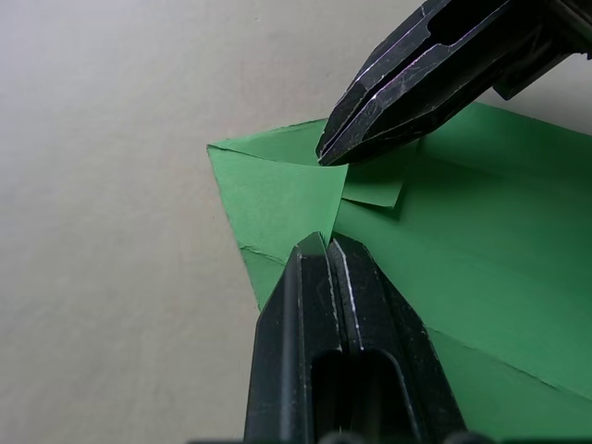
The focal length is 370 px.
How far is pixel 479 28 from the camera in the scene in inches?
3.94

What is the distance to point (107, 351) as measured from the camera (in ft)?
0.315

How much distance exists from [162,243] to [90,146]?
0.051 metres

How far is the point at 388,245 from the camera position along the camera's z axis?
111mm

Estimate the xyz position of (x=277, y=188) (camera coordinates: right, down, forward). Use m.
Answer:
(-0.006, -0.011, 0.118)

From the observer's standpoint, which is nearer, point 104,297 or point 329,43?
point 104,297

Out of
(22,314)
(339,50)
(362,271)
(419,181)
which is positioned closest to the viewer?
(362,271)

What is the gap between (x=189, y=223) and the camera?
4.63 inches

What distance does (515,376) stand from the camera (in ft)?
0.297

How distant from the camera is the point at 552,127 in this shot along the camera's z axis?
144 mm

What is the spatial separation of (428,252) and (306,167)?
0.047 m

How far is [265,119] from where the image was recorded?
14.3cm

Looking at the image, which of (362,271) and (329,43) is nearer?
(362,271)

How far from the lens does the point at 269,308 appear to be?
0.069 m

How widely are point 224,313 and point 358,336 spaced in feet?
0.173

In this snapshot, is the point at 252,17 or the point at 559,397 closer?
the point at 559,397

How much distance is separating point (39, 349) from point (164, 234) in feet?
0.146

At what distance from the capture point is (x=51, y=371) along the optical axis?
0.305 ft

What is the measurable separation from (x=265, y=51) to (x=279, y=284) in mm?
129

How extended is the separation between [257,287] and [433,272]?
5.1 cm

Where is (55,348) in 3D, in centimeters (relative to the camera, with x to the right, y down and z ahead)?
(-6.4, 3.4, 9.6)

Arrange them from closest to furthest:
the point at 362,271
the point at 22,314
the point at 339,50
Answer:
the point at 362,271 → the point at 22,314 → the point at 339,50

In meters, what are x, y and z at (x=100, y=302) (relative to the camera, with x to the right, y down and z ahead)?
(-0.056, 0.023, 0.103)
